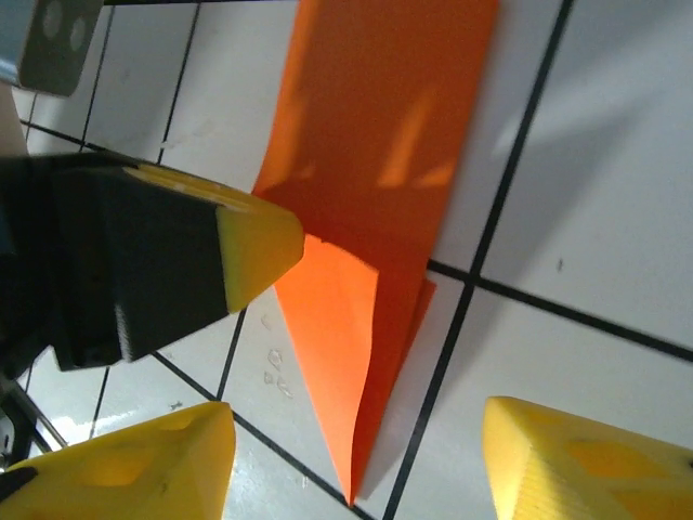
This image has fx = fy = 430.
How big is the gap between the gripper tips and the orange paper at 376,103? Measure in cm. Tell me briefly.

Estimated at 12.8 cm.

